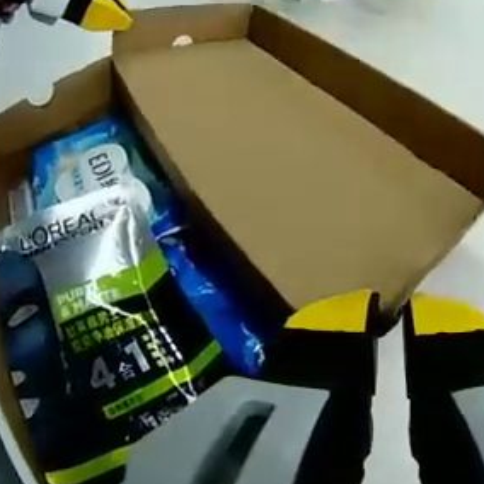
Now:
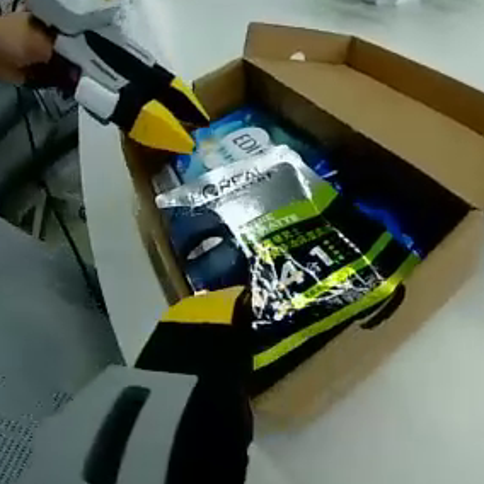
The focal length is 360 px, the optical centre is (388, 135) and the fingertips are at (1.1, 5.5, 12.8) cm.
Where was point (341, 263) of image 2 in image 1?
[159, 371]
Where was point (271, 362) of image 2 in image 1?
out of view
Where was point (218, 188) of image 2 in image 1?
[48, 233]
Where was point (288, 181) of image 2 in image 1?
[120, 237]
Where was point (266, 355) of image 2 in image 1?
[68, 474]
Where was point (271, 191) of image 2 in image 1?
[99, 249]
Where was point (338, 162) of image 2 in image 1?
[183, 215]
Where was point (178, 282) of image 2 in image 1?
out of view
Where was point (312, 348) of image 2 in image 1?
[116, 479]
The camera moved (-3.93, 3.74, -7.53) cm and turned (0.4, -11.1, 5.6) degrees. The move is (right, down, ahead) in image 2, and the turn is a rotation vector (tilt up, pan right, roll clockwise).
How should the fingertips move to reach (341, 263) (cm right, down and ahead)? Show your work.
In image 1: (159, 371)
Lens distortion: too large to triangulate
Estimated depth ≈ 19.7 cm
Right of the camera ≈ -2.7 cm
Down from the camera ≈ 7.4 cm
Offset = (right, down, depth) - fingertips = (-2.7, 7.4, 19.7) - (1.1, 5.5, 12.8) = (-3.8, 1.9, 6.9) cm
Would closing now pinch that exact spot? no
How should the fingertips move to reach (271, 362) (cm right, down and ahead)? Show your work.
In image 1: out of view, so can't triangulate
Estimated depth ≈ 13.7 cm
Right of the camera ≈ -5.5 cm
Down from the camera ≈ 10.6 cm
Offset = (right, down, depth) - fingertips = (-5.5, 10.6, 13.7) - (1.1, 5.5, 12.8) = (-6.6, 5.1, 0.9) cm
Would closing now pinch that exact spot? no
